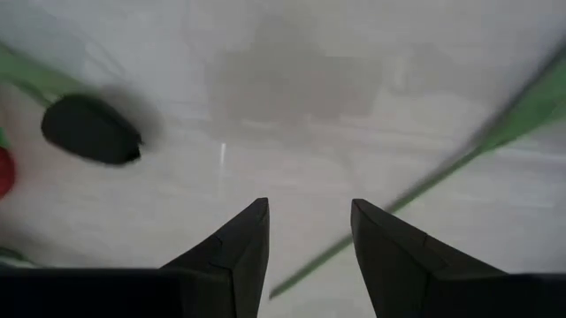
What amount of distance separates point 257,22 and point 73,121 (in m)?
0.106

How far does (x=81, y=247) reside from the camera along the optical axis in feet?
0.702

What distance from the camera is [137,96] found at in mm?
167

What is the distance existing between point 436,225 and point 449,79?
0.335 ft

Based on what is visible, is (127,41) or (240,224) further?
(127,41)

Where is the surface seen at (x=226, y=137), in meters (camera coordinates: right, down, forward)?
(-0.036, -0.014, 0.177)

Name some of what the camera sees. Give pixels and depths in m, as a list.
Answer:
- dark bud (91, 130): 0.144 m
- thin green stem (460, 163): 0.183 m

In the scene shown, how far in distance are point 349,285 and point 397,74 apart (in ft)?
0.533

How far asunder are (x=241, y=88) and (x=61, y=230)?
6.74 inches

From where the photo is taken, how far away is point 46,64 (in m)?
0.159

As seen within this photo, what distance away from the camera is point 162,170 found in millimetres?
187

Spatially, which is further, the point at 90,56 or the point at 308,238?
the point at 308,238

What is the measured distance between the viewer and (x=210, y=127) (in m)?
0.175

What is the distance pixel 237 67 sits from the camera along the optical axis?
0.160 m

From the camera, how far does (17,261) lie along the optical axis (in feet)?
0.648

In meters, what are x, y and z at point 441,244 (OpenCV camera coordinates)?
(0.037, 0.020, 0.069)

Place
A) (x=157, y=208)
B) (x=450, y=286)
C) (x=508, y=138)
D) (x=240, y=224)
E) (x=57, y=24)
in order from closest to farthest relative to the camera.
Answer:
(x=450, y=286) → (x=240, y=224) → (x=57, y=24) → (x=508, y=138) → (x=157, y=208)

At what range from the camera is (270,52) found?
6.18 inches
